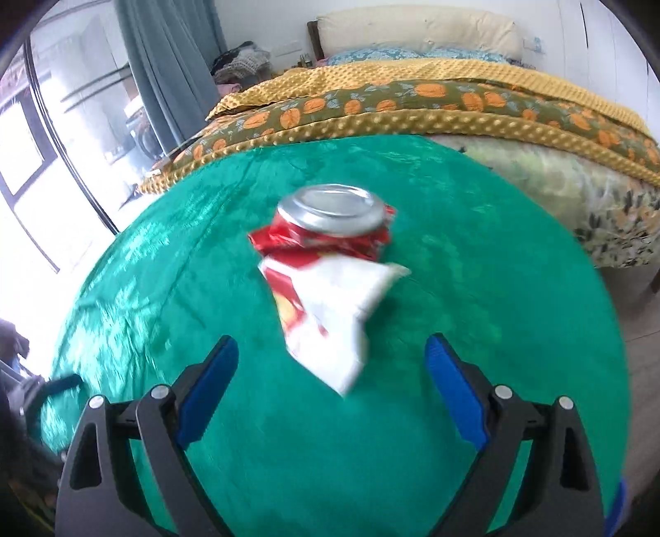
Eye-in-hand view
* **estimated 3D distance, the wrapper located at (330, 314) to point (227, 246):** 14.9 centimetres
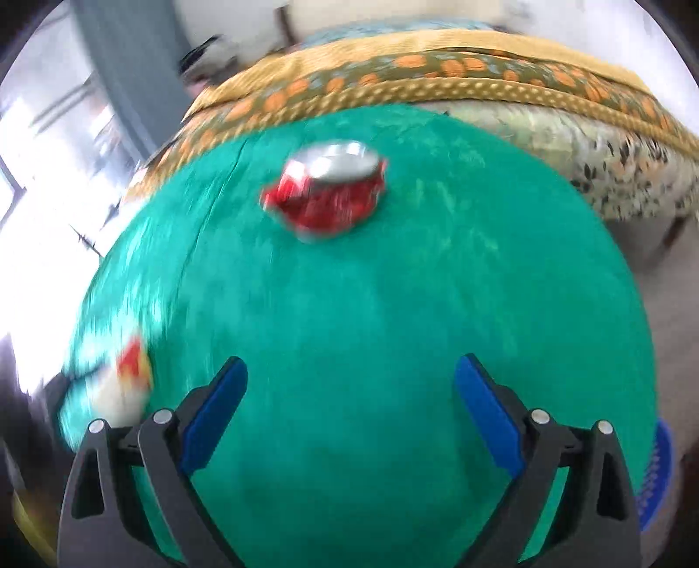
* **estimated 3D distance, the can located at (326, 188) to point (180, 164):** 41.9 centimetres
